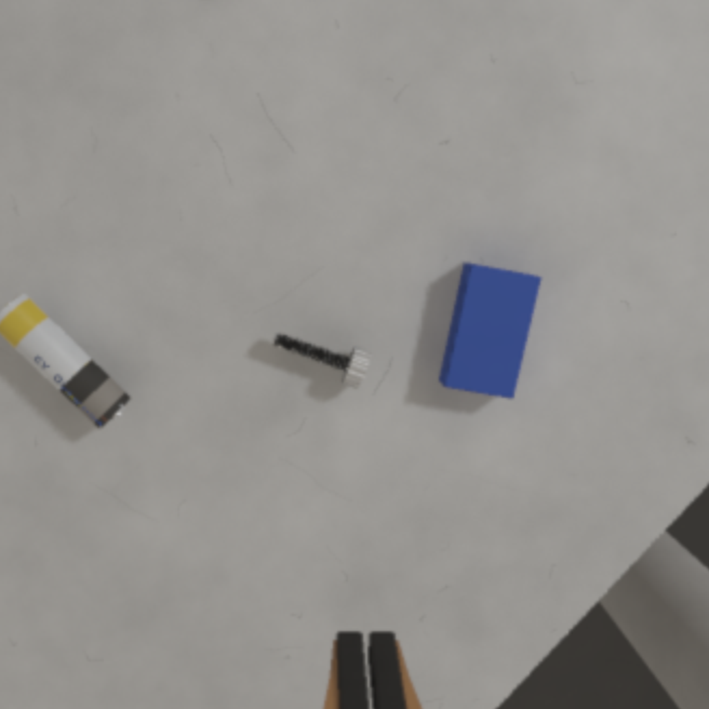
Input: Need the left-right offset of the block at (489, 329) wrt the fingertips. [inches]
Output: Best guess: 2.7 in to the right.
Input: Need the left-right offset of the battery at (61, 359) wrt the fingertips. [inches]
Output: Best guess: 5.1 in to the left.
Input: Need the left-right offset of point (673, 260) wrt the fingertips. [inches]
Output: Best guess: 6.3 in to the right.
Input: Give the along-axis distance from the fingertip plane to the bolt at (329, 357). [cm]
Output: 21.8 cm or so.
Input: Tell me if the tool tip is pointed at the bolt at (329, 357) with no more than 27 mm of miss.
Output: Yes
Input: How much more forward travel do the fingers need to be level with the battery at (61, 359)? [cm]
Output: Something like 20.8 cm.
